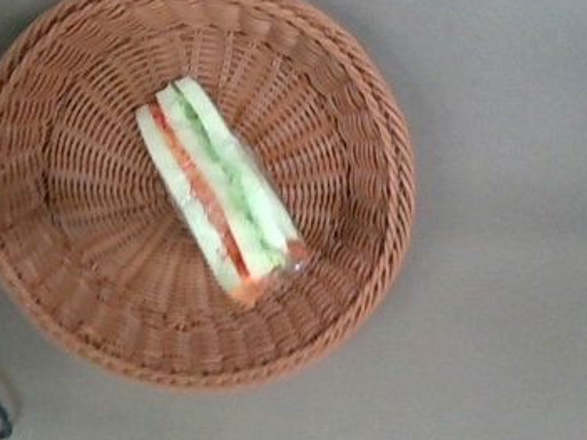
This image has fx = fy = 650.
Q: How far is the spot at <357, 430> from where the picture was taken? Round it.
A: 0.56 meters
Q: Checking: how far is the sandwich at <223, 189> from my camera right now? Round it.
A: 0.38 meters
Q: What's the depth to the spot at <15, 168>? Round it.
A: 0.43 meters
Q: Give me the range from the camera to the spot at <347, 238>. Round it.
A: 0.47 meters
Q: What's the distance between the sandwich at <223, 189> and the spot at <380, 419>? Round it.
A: 0.29 meters
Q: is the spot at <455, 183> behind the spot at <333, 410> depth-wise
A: no
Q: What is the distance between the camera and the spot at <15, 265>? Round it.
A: 0.44 meters
